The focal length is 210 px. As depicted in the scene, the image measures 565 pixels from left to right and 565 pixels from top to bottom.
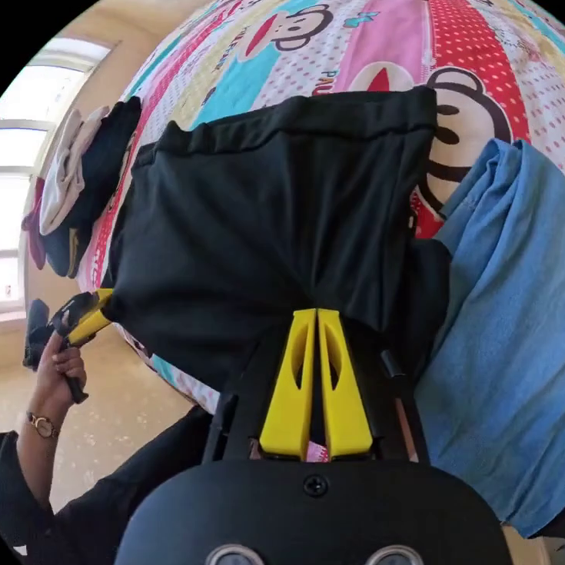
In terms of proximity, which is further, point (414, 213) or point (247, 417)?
point (414, 213)

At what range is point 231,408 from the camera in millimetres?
68

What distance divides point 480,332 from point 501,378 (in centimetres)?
3.9

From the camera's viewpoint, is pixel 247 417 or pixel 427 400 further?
pixel 427 400

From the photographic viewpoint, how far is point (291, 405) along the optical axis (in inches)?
2.56

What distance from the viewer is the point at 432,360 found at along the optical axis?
111 millimetres

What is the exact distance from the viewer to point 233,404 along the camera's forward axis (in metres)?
0.069

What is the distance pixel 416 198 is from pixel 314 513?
18.8 centimetres

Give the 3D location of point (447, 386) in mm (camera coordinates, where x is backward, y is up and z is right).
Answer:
(-102, -65, 107)

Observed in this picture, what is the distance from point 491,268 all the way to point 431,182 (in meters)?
0.081

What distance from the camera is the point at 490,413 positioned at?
0.267 feet

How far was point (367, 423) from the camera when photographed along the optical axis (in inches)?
2.15

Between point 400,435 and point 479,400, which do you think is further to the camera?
point 479,400

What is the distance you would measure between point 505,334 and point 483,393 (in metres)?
0.043

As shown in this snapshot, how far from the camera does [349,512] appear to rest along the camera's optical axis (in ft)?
0.094

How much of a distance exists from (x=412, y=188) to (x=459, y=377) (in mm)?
140

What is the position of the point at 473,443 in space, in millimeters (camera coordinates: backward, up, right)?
(-81, -109, 132)

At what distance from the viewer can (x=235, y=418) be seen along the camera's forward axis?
6.2 cm

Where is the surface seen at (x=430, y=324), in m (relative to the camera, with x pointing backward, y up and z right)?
(-0.108, -0.023, 0.089)

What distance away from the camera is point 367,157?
0.154 metres

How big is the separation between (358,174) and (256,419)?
6.82 inches
